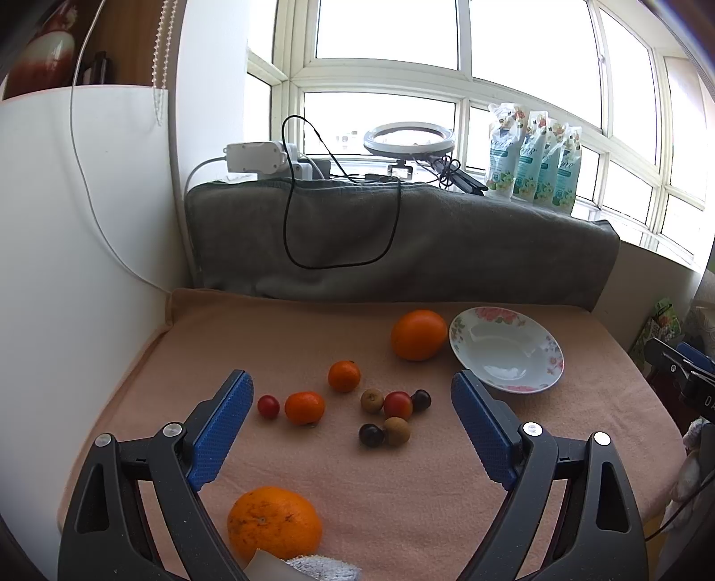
How far is the large orange at [419, 334] to the floral plate at [507, 349] in metres?
0.154 m

How far is the lone cherry tomato at [268, 407] from me, looking through this camera in metres?
0.262 m

How far off is the floral plate at [507, 349] from whoever took this picture in metres?
0.355 m

Can you tell me which is farther away, the peach-coloured blanket at [402, 483] or the grey towel at [447, 242]?
the grey towel

What's the range from the camera to the large orange at [419, 334] in metres?
0.327 m

